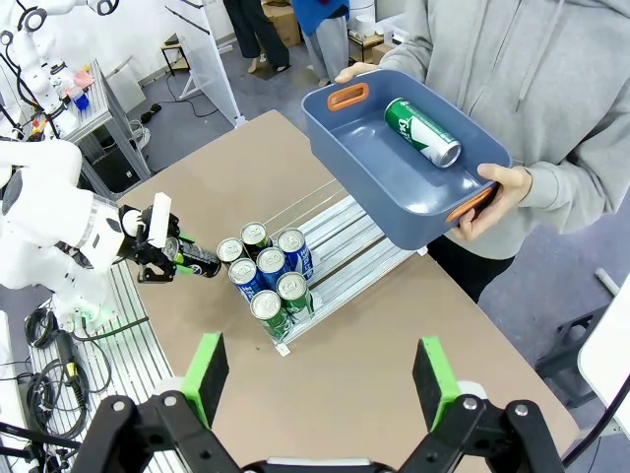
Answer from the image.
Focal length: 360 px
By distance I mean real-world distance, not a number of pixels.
measured distance point (577, 349) to point (269, 130): 1369 mm
lens-to-point (64, 191) distance: 405 mm
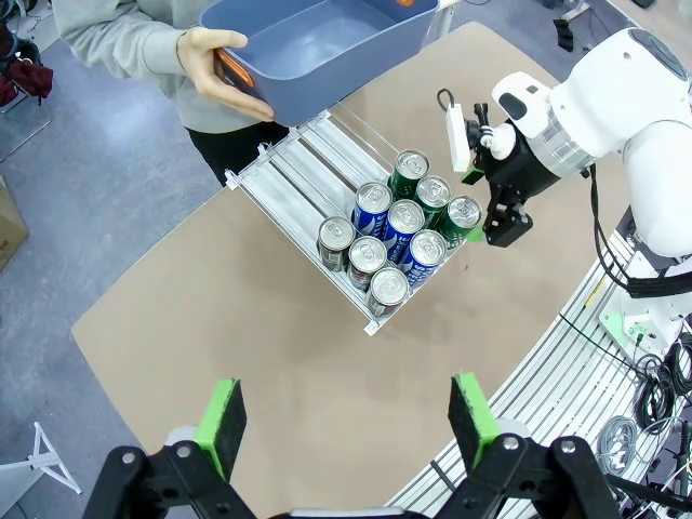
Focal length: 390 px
measured distance point (185, 111) to point (176, 43): 316 mm
lens-to-point (185, 111) distance: 700 mm
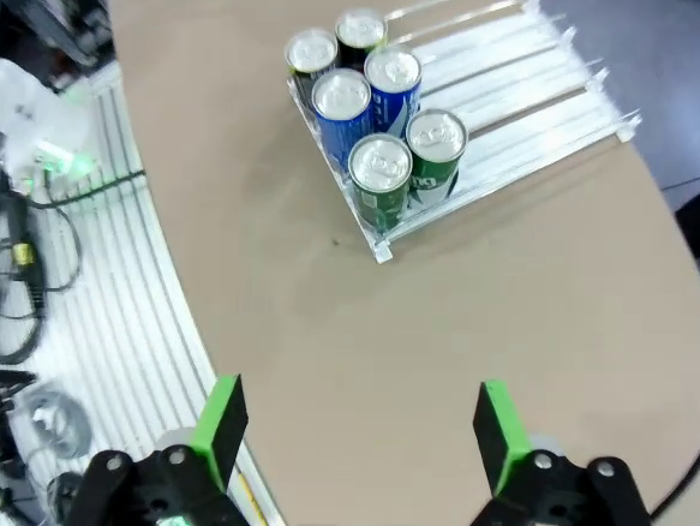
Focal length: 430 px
measured distance point (586, 196) to point (663, 208): 120 mm
lens-to-point (460, 234) distance: 470 mm
